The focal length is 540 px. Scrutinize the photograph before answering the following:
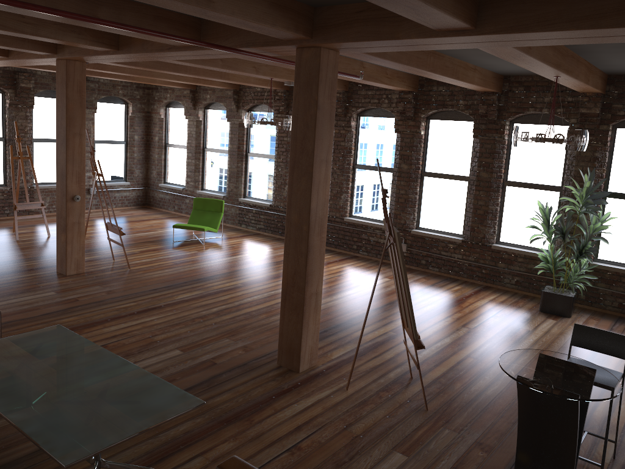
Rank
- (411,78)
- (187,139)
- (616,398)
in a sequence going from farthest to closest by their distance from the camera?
1. (187,139)
2. (411,78)
3. (616,398)

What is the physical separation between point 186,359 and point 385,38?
356 cm

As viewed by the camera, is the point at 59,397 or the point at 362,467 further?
the point at 362,467

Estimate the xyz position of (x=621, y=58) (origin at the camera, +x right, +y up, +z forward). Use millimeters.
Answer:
(3527, 1728, 6182)

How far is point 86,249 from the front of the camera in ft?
31.3

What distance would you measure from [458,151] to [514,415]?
213 inches

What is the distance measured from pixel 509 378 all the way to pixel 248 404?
2682 millimetres

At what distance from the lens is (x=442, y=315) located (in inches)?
287

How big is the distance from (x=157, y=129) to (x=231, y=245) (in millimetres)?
4995

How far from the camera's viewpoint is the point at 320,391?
492 cm

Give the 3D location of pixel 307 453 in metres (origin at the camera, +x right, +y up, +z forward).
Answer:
(-0.04, -1.79, 3.97)

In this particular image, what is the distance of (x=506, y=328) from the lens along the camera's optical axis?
6.94m

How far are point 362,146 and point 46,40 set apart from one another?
599 centimetres

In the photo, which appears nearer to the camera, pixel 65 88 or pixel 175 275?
pixel 65 88

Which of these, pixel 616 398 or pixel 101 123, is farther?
pixel 101 123

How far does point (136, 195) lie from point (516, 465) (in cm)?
1238

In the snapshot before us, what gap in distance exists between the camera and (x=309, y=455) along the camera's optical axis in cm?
395

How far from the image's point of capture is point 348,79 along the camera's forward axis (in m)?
7.98

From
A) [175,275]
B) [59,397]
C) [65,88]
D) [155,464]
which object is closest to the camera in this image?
[59,397]

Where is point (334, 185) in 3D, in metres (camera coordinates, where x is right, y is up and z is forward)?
(0.44, 0.48, 10.70)

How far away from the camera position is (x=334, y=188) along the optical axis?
10.7 meters

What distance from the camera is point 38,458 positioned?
3.70 m

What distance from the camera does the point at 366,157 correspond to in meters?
10.4
